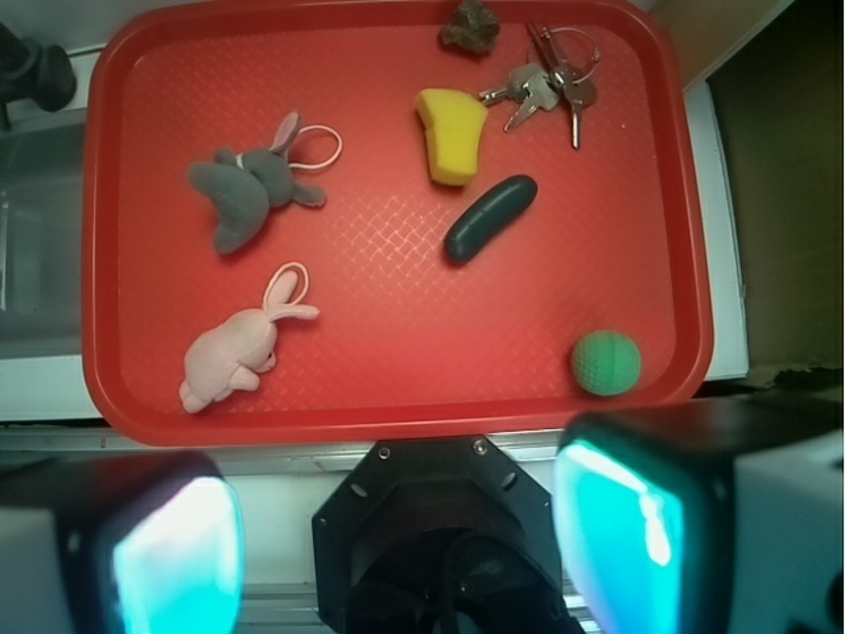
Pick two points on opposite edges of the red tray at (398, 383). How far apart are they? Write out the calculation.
Real size ≈ 39.7 cm
Opposite edges: (84, 228), (698, 206)
Size in the image = √((698 - 84)² + (228 - 206)²) = 614 px
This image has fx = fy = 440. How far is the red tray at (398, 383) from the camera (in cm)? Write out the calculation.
Depth = focal length × real size / size in the image = 440 × 39.7 / 614 = 28.4 cm
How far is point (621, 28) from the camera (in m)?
0.29
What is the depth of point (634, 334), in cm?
28.4
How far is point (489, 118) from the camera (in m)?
0.29
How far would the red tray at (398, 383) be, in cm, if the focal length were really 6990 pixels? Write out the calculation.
Depth = focal length × real size / size in the image = 6990 × 39.7 / 614 = 452.0 cm
